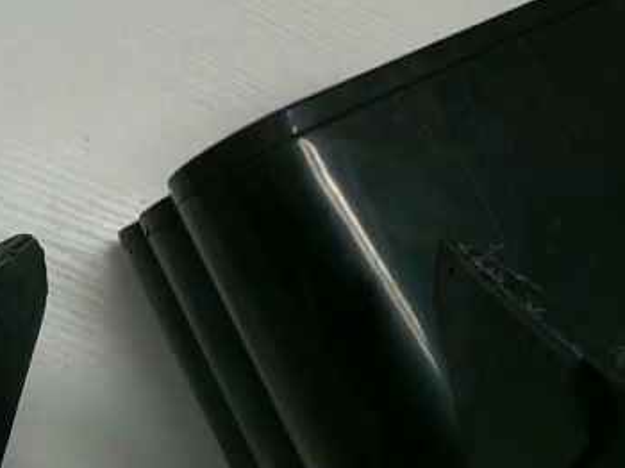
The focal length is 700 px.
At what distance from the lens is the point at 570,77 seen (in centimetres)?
21.0

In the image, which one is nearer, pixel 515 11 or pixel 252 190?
pixel 252 190

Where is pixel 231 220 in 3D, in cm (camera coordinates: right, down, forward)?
(-2.2, -0.4, 18.4)

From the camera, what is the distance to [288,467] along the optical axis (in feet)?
0.753

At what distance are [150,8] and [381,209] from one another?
233mm

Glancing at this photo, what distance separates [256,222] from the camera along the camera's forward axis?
0.594 ft

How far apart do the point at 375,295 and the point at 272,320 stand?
29 mm

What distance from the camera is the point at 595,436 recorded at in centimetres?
8.0

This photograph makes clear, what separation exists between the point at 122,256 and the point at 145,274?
0.034 meters

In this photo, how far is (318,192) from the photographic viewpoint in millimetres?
177

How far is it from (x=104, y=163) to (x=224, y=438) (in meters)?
0.141

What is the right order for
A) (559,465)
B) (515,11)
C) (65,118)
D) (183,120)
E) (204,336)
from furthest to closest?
(183,120) > (65,118) > (204,336) > (515,11) > (559,465)

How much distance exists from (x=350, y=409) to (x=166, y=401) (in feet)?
0.556

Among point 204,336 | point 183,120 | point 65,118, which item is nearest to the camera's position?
point 204,336

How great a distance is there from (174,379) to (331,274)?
18.0cm

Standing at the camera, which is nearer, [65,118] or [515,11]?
[515,11]

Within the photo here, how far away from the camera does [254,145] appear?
0.178 metres

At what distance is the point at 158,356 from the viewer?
0.333 meters

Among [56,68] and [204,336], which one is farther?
[56,68]

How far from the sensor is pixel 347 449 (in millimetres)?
188

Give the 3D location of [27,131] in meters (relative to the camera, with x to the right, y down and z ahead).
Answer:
(-0.137, -0.049, 0.325)

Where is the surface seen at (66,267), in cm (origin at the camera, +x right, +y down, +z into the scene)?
(-11.5, 1.6, 32.3)

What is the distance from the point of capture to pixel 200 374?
301 mm
